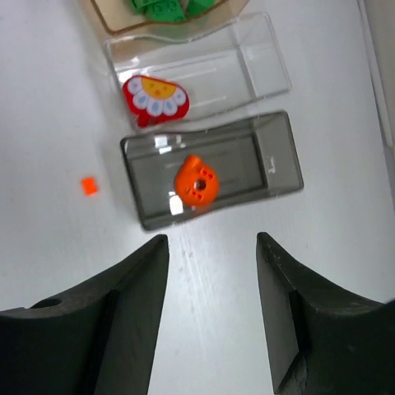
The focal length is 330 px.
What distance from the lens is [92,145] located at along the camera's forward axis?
0.32 metres

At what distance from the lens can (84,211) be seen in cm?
32.0

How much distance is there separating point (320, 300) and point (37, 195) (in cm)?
29.7

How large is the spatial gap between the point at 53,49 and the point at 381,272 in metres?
0.46

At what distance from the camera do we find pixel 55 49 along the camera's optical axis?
0.32m

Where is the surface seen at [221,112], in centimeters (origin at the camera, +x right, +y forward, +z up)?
(2.7, 36.0, 9.4)

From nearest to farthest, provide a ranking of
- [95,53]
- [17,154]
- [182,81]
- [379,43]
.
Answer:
1. [17,154]
2. [95,53]
3. [182,81]
4. [379,43]

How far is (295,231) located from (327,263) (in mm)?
62

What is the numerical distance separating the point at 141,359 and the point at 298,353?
0.06m

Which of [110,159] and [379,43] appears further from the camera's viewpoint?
[379,43]

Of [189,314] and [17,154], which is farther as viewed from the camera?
[189,314]

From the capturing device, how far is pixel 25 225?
30.7cm

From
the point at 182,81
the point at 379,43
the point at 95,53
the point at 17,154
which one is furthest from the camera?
the point at 379,43

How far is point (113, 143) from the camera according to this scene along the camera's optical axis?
329mm

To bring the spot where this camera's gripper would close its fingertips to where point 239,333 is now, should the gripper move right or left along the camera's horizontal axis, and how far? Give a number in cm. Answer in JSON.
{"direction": "right", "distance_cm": 4.0}

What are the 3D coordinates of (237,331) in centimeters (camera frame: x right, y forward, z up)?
(4.5, 35.7, -15.0)

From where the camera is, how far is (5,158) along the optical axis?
0.30 metres

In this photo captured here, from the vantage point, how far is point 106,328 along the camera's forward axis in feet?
0.24

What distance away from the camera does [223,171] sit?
14.08 inches

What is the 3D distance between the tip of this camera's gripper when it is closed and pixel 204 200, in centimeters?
18.7

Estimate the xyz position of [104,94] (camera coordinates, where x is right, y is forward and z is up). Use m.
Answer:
(-0.092, 0.329, 0.102)

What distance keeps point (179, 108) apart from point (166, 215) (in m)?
0.11

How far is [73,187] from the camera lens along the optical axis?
318 mm

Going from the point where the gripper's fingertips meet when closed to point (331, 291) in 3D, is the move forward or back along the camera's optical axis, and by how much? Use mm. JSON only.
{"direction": "back", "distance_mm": 71}

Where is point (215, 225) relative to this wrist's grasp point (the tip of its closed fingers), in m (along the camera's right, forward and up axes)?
(0.013, 0.205, -0.011)

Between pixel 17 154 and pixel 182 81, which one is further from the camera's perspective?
pixel 182 81

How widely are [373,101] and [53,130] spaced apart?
38.9 centimetres
